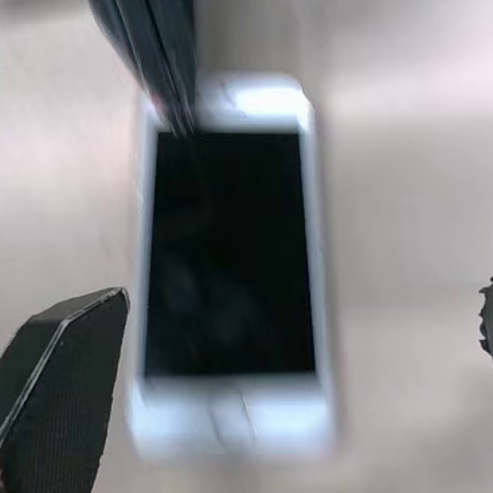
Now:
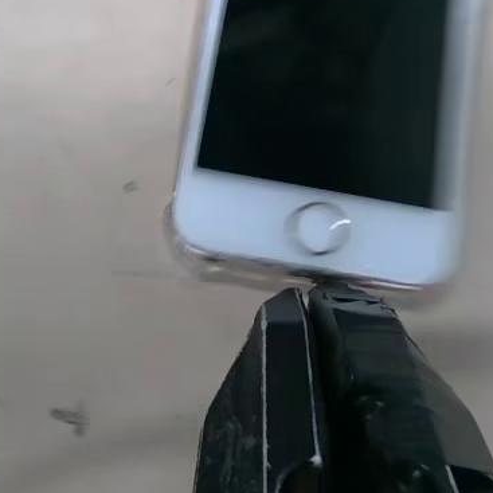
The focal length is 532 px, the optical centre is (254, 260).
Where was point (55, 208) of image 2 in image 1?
[72, 272]
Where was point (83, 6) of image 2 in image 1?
[78, 133]
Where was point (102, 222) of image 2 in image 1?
[105, 277]
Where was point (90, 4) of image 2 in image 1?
[83, 132]
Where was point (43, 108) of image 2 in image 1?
[57, 205]
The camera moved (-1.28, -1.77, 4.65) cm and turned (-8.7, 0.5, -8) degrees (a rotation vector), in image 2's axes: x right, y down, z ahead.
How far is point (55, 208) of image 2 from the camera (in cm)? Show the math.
Same point in image 1: (72, 272)
Lens distortion: small
Corrected for the turn = (72, 272) rotated by (8.7, -0.5, 8) degrees = (70, 165)
Shift in y = 165 - 208 = -43 px
Pixels from centre = 165 - 260 = -95 px
Depth = (focal length × move down - pixels from centre × move ahead) / shift = (532 × (-1.77) - (-95) × 4.65) / (-43) = (-941.64 - (-441.75)) / (-43) = -499.89 / (-43) = 11.6 cm
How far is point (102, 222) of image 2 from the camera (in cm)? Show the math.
Same point in image 1: (105, 277)
Lens distortion: small
Corrected for the turn = (105, 277) rotated by (8.7, -0.5, 8) degrees = (103, 175)
Shift in y = 175 - 222 = -47 px
Pixels from centre = 175 - 260 = -85 px
Depth = (focal length × move down - pixels from centre × move ahead) / shift = (532 × (-1.77) - (-85) × 4.65) / (-47) = (-941.64 - (-395.25)) / (-47) = -546.39 / (-47) = 11.6 cm
